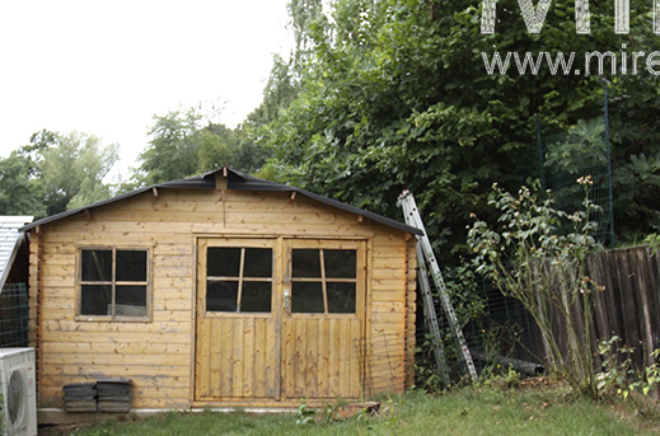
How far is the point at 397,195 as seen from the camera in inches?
547

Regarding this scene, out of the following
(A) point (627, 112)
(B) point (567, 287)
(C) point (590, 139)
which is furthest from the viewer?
(A) point (627, 112)

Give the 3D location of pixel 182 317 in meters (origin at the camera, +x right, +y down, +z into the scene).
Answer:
(-1.91, 1.29, 10.87)

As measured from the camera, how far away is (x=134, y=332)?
10.8m

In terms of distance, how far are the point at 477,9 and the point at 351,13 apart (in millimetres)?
4431

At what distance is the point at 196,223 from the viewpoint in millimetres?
11032

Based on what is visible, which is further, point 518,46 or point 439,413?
point 518,46

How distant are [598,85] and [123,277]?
7.35 m

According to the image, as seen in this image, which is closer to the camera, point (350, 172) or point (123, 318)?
point (123, 318)

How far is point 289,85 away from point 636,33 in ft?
64.3

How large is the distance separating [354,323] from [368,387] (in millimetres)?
845

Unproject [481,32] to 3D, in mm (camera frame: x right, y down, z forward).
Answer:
(2143, -2630, 12683)

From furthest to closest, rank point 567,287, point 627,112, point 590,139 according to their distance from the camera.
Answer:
1. point 627,112
2. point 590,139
3. point 567,287

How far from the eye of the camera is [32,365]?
32.8 feet

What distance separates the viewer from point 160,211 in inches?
433

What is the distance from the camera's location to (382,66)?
13.7 metres

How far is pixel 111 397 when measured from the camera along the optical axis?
10551 mm

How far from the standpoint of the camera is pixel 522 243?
883 cm

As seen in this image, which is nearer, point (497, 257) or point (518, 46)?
point (497, 257)

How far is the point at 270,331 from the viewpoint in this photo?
10.9 m

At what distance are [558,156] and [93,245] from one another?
6078 mm

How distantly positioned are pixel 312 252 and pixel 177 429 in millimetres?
2908

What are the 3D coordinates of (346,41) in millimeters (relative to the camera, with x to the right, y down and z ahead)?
(287, -3314, 16555)
